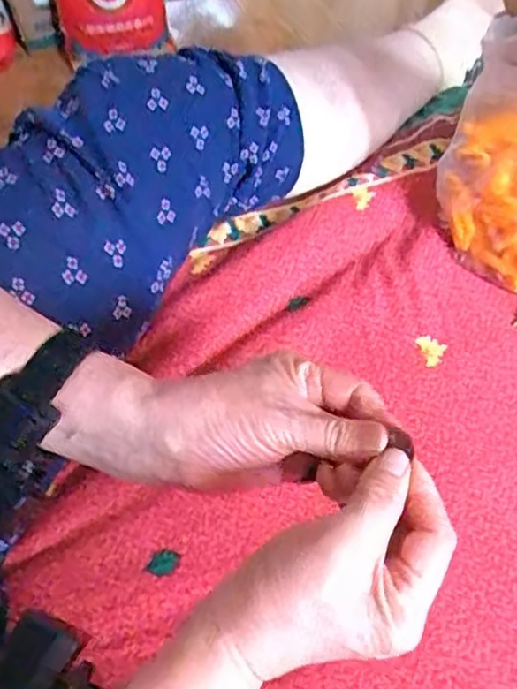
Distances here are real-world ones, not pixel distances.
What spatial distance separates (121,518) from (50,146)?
0.263 meters

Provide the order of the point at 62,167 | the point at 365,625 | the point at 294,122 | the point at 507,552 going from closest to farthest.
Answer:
the point at 365,625 → the point at 507,552 → the point at 62,167 → the point at 294,122

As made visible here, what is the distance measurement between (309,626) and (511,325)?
1.104ft

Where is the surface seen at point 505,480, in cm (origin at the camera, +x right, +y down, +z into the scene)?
(17.2, 9.4, 44.7)

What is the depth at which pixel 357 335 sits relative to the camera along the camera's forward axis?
52.2 centimetres

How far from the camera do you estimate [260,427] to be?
1.055ft

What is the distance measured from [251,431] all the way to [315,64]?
45.3cm

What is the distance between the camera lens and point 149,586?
17.23 inches

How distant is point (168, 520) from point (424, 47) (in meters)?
0.537

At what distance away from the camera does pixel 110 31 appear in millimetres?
1506

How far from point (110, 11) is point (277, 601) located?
152.8cm

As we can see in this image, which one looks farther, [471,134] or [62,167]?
[471,134]

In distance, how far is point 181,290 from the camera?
54.8cm

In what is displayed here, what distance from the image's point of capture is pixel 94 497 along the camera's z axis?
1.546 feet

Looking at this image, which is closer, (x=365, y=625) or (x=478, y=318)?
(x=365, y=625)

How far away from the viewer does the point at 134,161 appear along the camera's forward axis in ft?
1.611

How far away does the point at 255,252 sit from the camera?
561 millimetres

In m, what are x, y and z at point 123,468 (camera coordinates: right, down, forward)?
(-0.069, 0.064, 0.346)

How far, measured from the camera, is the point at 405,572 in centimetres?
27.3

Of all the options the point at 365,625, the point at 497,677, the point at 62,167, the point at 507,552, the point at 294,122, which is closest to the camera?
the point at 365,625

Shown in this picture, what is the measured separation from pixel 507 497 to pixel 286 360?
0.205m

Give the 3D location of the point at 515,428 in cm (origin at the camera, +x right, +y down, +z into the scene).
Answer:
(18.8, 6.2, 46.9)

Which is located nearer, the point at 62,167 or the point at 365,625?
the point at 365,625
